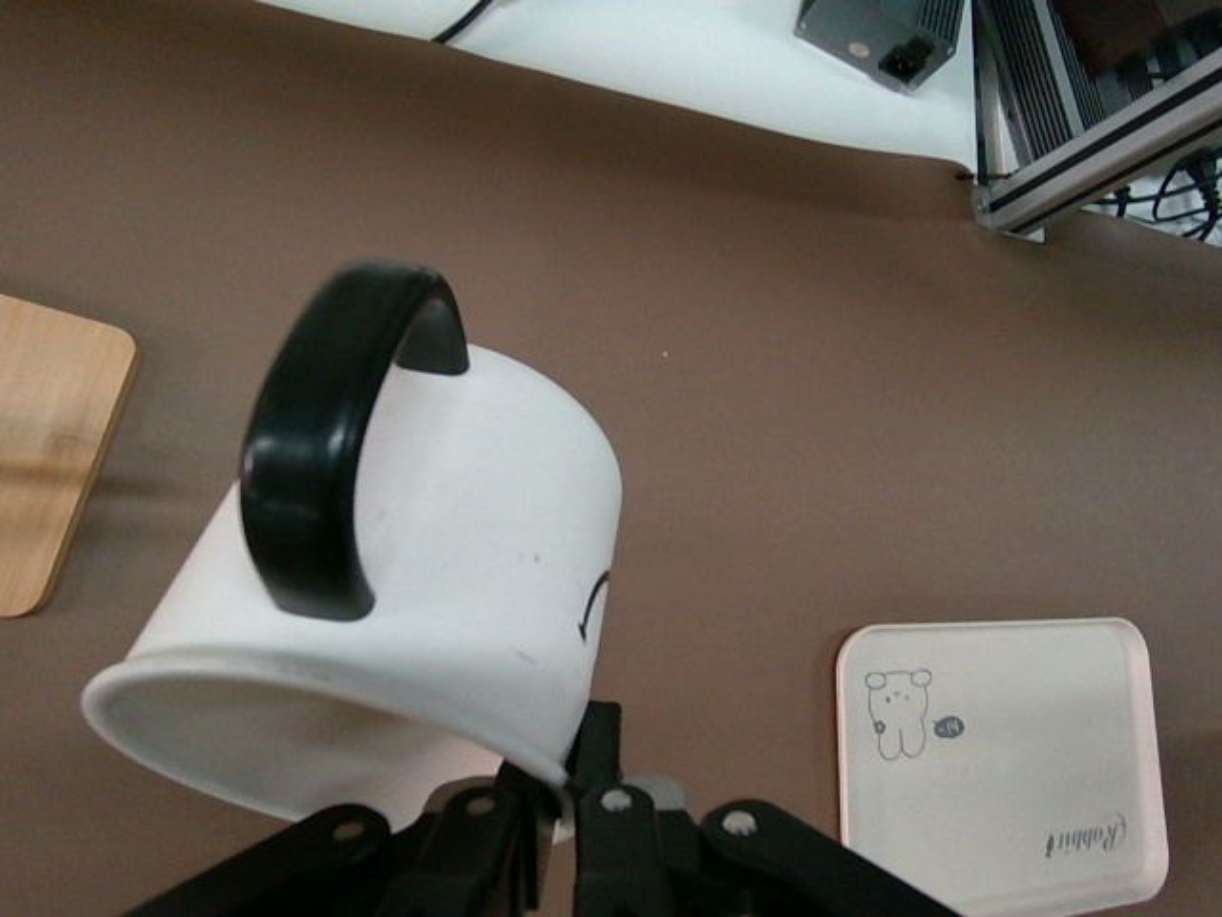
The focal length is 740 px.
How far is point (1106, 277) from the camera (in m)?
0.68
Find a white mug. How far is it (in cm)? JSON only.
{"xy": [375, 629], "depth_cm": 12.2}
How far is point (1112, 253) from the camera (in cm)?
68.7
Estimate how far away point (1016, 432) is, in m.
0.62
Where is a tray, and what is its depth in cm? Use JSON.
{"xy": [1003, 788], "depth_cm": 56.0}
